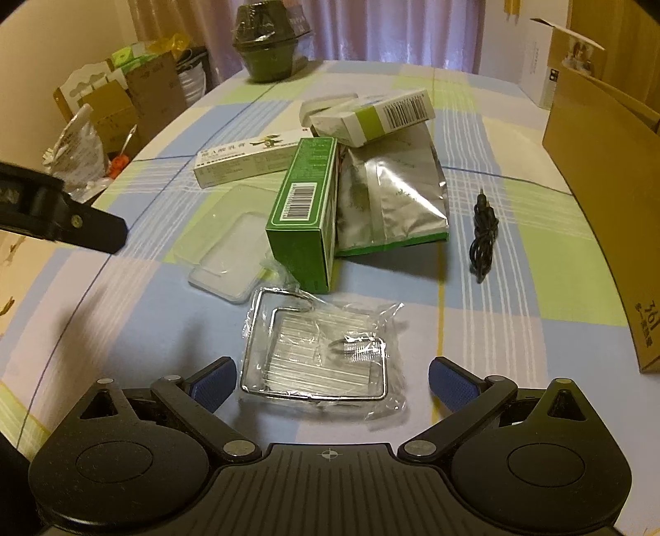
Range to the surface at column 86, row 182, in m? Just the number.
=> 0.774
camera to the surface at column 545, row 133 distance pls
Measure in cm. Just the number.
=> 30.5
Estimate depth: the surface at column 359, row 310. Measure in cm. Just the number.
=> 19.1
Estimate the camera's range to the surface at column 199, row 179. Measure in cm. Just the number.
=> 28.3
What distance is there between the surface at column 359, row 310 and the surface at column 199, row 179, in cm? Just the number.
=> 21.6
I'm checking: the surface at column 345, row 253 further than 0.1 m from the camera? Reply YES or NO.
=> YES
